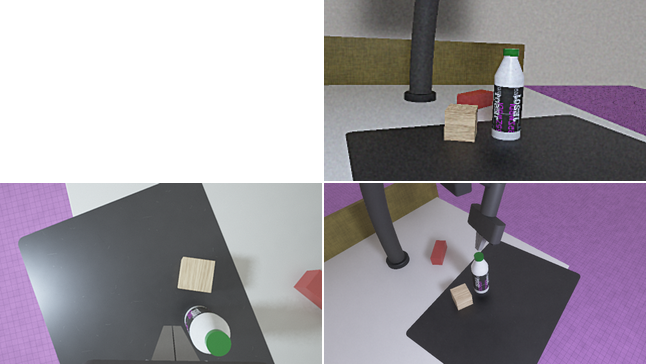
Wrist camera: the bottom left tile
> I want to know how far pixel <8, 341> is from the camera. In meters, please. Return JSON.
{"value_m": 1.136}
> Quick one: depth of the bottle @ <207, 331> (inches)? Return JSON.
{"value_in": 11.4}
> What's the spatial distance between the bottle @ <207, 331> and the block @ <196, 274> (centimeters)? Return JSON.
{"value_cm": 12.1}
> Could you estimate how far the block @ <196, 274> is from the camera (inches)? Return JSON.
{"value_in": 15.2}
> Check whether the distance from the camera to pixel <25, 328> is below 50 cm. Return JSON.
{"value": false}
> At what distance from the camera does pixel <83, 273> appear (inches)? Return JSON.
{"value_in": 17.6}
